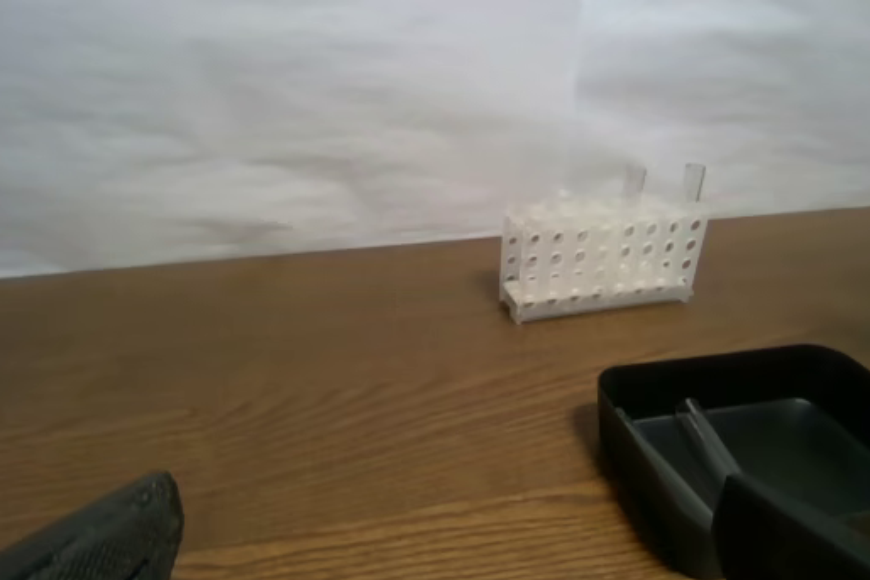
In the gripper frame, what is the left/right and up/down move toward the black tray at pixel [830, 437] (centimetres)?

right 24.1 centimetres; down 16.4 centimetres

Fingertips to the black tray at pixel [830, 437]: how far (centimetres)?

37.0 centimetres

